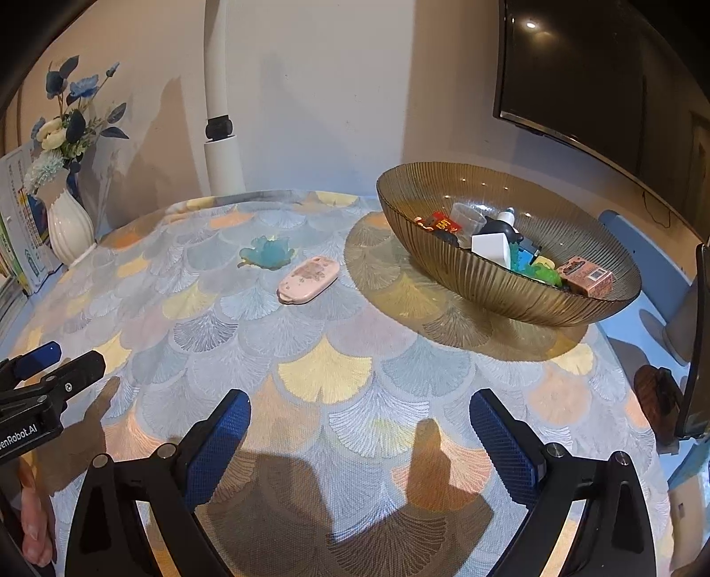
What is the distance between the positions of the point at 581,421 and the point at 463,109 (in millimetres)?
405

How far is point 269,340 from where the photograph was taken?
177 millimetres

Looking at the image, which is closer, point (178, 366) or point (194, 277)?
point (178, 366)

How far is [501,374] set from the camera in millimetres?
156

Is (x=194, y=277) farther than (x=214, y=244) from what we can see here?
No

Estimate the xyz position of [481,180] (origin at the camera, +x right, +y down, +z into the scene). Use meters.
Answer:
(0.148, -0.161, 0.277)

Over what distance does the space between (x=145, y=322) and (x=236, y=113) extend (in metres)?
0.315

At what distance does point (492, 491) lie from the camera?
0.348 feet

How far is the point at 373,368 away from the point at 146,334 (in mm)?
184

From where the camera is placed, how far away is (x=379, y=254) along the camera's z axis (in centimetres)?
25.1

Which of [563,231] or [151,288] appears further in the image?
[563,231]

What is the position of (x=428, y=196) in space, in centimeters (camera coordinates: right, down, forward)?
(7.8, -13.0, 27.6)

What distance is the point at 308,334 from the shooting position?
0.182 m

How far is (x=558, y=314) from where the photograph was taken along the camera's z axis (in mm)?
129

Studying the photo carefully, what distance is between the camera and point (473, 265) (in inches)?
5.33

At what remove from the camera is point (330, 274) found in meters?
0.215

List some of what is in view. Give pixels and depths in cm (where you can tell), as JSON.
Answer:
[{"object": "dark monitor", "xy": [599, 76]}, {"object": "clear cup", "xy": [468, 220]}, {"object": "amber ribbed glass bowl", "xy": [510, 293]}, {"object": "pink box", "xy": [588, 278], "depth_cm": 17.7}]
